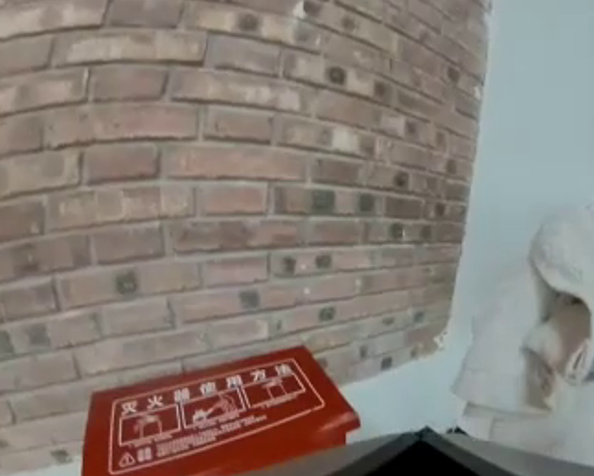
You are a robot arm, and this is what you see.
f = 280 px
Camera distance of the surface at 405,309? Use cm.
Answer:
68.4 cm
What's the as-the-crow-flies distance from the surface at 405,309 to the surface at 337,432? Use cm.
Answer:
44.6 cm
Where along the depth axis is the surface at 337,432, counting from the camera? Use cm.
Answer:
31.7 cm
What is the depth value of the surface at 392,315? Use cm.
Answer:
67.1 cm
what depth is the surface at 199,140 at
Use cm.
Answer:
47.8 cm
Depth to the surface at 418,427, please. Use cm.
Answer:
71.2 cm
